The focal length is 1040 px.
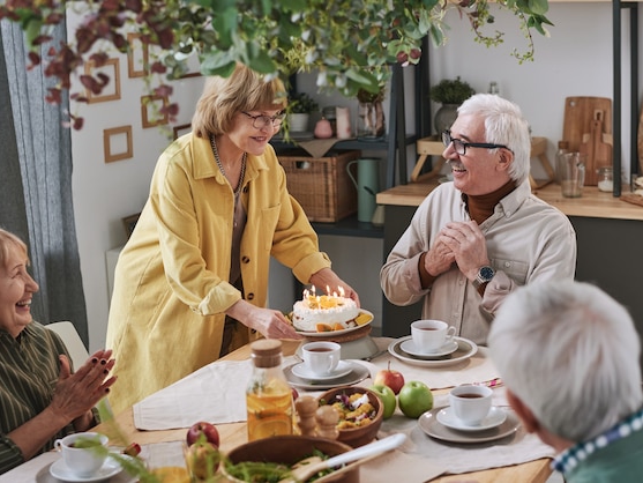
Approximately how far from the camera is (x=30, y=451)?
2.21 m

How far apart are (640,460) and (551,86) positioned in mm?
3563

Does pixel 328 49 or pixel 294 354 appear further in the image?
pixel 294 354

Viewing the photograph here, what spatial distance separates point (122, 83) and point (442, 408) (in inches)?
108

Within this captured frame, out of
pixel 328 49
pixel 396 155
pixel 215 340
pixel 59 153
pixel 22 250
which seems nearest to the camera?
pixel 328 49

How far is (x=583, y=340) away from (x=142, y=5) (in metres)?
0.75

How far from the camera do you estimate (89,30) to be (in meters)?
1.36

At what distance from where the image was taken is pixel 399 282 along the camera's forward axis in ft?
9.99

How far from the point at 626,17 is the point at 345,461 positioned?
3.41 m

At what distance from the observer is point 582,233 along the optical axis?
4.31m

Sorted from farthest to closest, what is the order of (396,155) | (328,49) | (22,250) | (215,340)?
(396,155), (215,340), (22,250), (328,49)

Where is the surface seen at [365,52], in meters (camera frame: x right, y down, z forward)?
(0.07, -0.30, 1.66)

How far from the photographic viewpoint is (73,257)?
13.8ft

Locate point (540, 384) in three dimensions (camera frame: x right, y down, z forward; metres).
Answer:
(0.29, 0.19, 1.39)

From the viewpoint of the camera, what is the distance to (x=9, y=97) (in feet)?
12.4

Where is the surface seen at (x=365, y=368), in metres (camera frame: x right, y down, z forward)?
(0.11, 0.31, 2.56)

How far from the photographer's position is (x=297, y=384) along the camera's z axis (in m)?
2.47

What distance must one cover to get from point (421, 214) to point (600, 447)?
174 cm

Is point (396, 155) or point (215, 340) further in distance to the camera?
point (396, 155)

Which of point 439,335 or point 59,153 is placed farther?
point 59,153

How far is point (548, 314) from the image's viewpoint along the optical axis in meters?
1.41

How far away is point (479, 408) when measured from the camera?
2168 mm

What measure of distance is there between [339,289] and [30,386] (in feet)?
2.91
